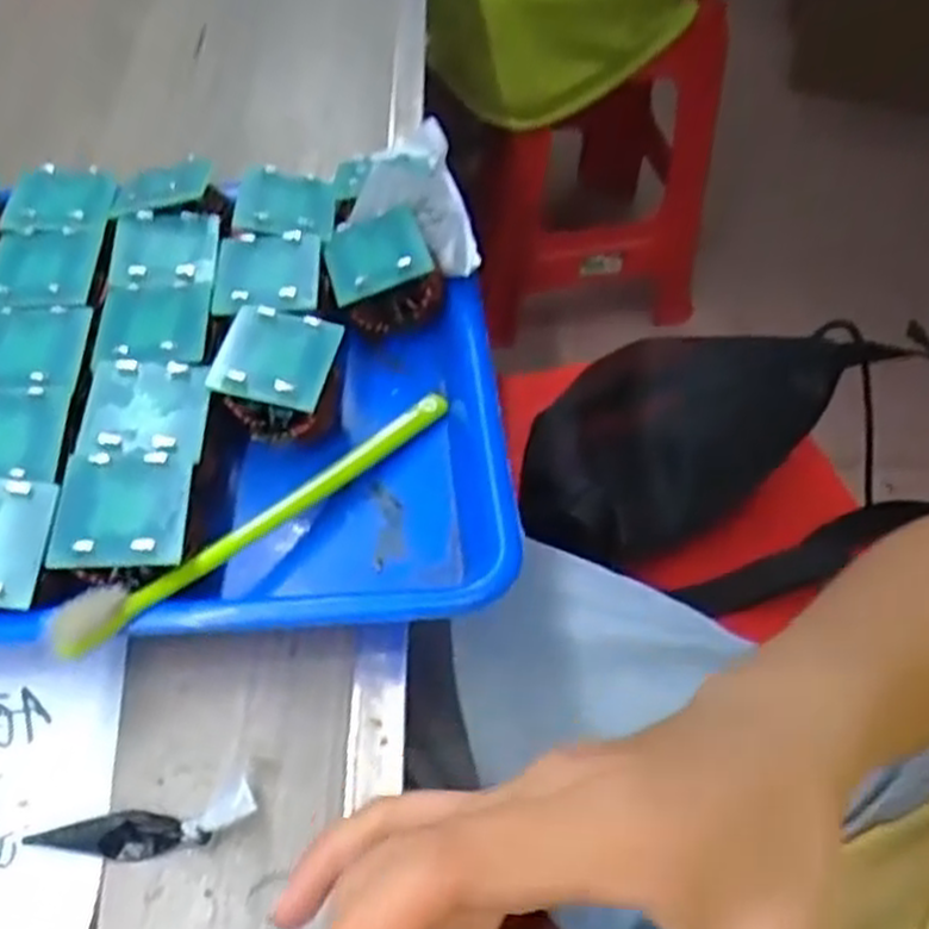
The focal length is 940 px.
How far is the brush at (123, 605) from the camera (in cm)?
36.4
